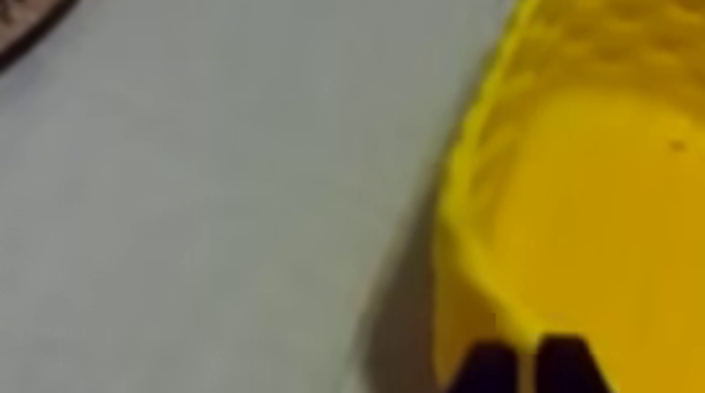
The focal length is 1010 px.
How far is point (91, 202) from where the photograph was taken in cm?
33.5

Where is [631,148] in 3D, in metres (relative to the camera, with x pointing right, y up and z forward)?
(0.113, 0.019, 0.395)

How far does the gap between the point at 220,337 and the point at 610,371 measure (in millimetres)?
131

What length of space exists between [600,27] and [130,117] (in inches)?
7.27

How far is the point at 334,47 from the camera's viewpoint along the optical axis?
0.40m

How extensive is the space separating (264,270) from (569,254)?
111 millimetres

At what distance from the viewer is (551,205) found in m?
0.37

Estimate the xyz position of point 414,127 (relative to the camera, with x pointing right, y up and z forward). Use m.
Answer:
(0.024, 0.026, 0.381)

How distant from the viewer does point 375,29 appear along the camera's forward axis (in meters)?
0.41

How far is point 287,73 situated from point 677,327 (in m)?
0.17

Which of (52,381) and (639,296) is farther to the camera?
(639,296)

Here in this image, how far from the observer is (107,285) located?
0.32m

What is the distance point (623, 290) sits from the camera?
354 millimetres

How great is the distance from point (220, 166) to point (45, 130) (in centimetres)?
6.5

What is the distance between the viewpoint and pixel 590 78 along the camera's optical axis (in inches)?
15.83

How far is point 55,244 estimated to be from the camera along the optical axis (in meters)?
0.32

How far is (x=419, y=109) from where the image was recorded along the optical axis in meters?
0.39

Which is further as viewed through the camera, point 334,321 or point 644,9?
point 644,9

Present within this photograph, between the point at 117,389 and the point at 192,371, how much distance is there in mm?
25

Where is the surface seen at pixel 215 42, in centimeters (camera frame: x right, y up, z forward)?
(-5.4, 5.8, 38.5)
